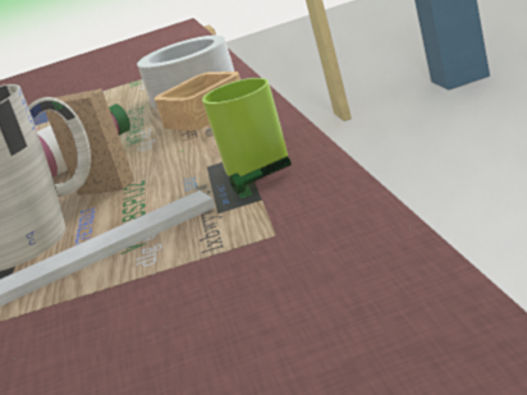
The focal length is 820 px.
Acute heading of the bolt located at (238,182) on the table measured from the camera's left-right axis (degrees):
26°
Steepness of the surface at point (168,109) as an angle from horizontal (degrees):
90°
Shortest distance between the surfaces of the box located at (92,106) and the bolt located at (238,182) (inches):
4.5 inches
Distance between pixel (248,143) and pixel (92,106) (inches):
5.2 inches
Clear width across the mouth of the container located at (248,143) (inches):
1.9 inches
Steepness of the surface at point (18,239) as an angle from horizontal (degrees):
84°
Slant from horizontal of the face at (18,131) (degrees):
89°
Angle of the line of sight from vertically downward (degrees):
68°
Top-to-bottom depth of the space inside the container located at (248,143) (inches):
2.3 inches
